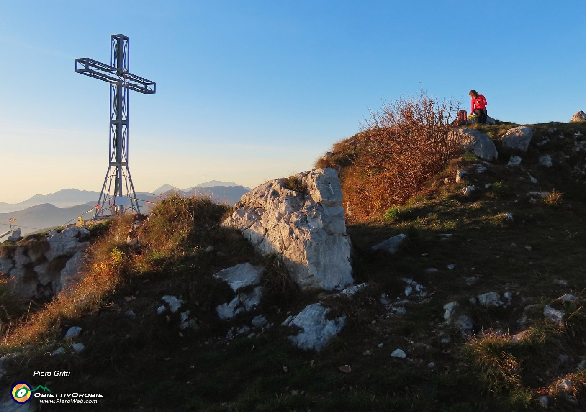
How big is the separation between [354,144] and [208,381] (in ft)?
55.4

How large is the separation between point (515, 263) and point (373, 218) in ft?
15.7

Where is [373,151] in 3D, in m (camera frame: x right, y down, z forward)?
(3.63, -2.48, 16.31)

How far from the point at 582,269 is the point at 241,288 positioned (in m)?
6.83

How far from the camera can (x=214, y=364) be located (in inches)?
216

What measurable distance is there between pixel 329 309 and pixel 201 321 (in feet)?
7.43

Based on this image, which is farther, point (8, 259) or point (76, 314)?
point (8, 259)

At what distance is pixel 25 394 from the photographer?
4.76m

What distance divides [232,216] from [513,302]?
5.89 m

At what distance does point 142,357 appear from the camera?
18.5ft

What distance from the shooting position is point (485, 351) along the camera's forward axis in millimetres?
4777

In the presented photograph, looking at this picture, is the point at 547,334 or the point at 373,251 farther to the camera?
the point at 373,251

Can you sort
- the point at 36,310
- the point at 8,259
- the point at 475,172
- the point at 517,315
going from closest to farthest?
the point at 517,315, the point at 36,310, the point at 8,259, the point at 475,172

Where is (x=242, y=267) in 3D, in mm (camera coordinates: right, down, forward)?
(-1030, 1265, 7359)

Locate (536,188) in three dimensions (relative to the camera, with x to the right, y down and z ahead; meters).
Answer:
(8.57, -0.62, 12.66)

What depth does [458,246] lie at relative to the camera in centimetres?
897

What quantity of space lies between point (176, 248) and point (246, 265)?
163 centimetres

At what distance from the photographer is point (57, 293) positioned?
991 cm

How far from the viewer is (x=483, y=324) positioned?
5777 millimetres

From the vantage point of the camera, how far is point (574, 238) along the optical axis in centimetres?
926

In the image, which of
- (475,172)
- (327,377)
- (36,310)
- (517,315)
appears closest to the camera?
(327,377)

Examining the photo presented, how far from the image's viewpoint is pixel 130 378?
525cm

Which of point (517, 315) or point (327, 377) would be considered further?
point (517, 315)
